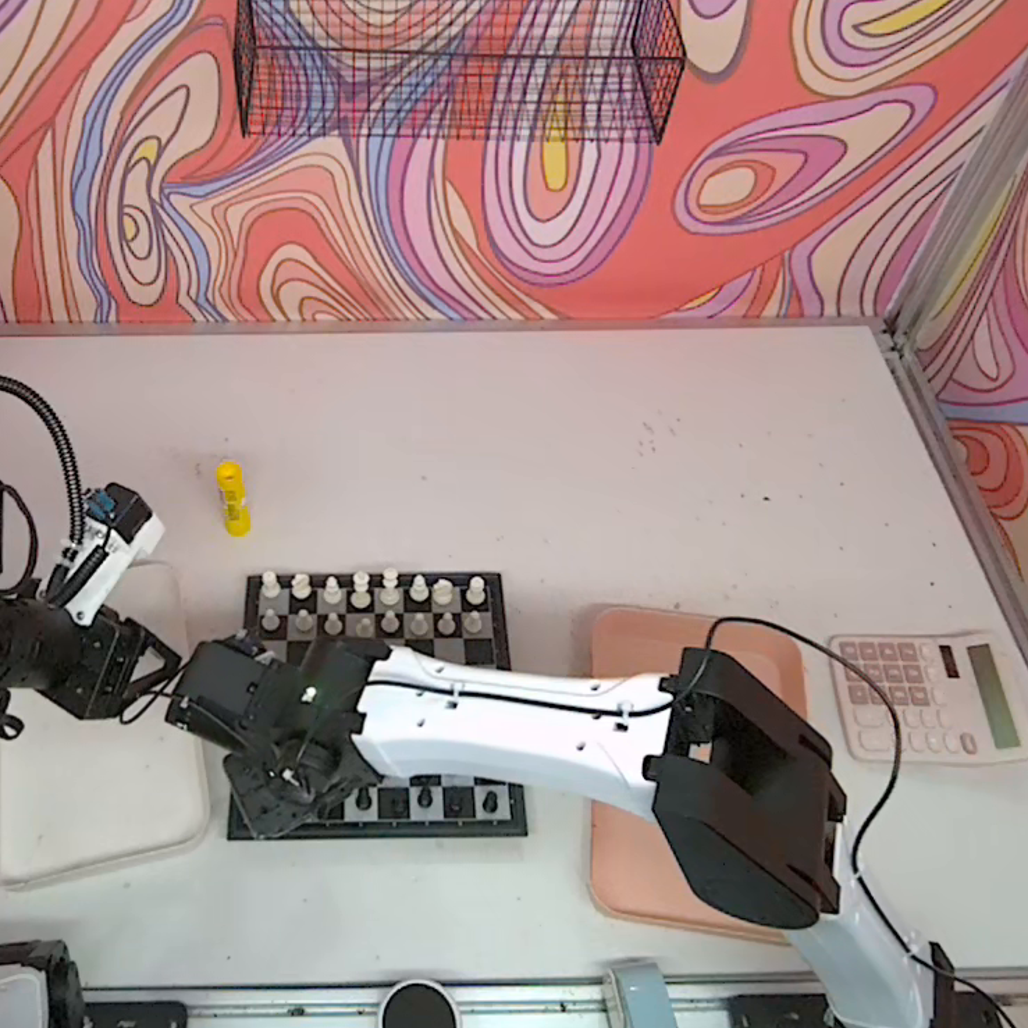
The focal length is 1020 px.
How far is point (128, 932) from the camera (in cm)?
83.0
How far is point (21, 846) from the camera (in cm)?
85.0
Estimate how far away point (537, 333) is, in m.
1.271
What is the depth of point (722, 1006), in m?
0.791
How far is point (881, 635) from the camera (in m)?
0.967
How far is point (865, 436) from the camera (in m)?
1.139
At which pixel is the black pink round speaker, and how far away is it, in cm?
(418, 1024), 71.8 cm
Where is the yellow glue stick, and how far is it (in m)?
(230, 475), 0.985 m
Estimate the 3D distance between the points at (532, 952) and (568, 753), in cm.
37.3
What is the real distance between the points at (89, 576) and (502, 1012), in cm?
48.0
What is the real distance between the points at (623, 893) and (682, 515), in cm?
39.5
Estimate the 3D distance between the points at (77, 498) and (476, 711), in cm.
30.0
